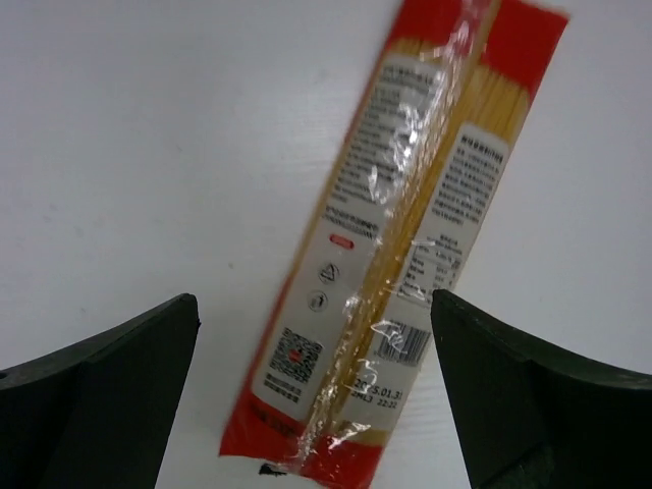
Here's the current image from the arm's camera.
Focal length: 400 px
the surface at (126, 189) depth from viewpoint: 22.1 centimetres.
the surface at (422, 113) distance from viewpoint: 19.5 centimetres.
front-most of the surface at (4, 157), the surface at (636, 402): The surface at (636, 402).
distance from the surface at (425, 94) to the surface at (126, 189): 16.6 centimetres.
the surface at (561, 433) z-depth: 6.6 centimetres.
